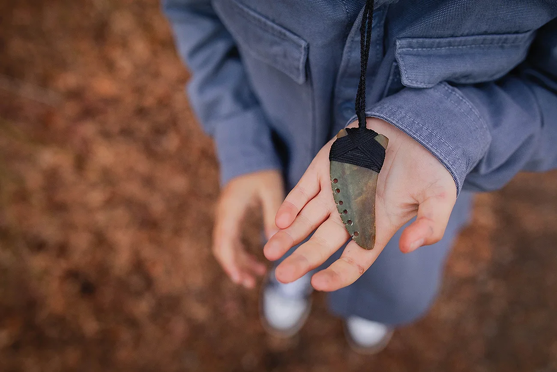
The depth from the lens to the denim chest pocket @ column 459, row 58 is 13.6 inches.
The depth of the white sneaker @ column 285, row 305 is 28.2 inches.
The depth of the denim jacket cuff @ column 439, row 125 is 13.1 inches.
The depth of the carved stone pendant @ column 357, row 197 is 13.1 inches.
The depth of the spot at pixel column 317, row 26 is 13.5 inches.
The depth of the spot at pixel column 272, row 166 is 19.0 inches.
